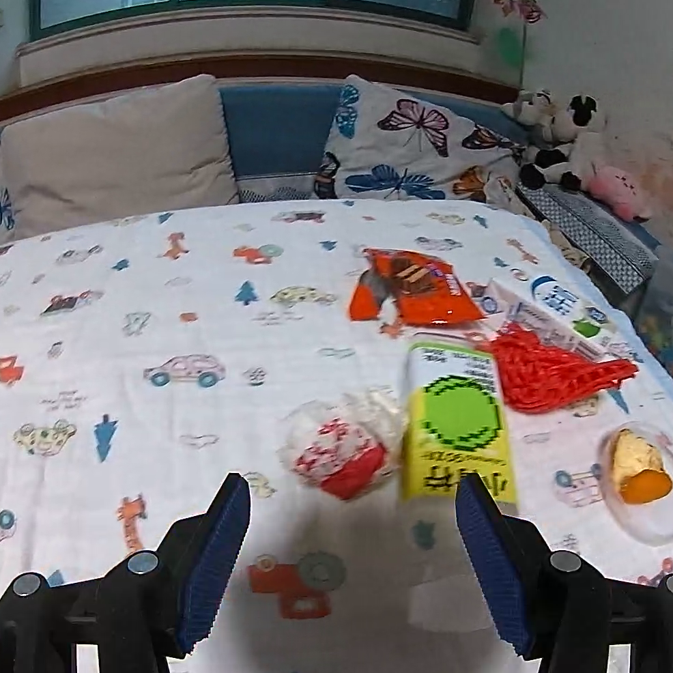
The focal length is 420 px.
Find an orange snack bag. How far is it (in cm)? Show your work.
Pixel: (416, 290)
Endpoints: (357, 283), (468, 293)
Span in the image = √((468 − 357)² + (293 − 283)²) = 111 px
Physical span ≈ 8.7 cm
Distance from the camera = focal length × physical span / span in the image = 420 × 8.7 / 111 = 32.9 cm
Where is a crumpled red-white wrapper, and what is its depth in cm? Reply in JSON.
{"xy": [345, 450], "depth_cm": 18.6}
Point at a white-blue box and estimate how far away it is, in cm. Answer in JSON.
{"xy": [553, 310], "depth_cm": 28.6}
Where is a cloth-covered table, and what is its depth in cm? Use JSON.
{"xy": [92, 348], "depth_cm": 26.7}
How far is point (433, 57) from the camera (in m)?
1.497
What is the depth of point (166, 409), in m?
0.240
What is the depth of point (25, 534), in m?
0.169
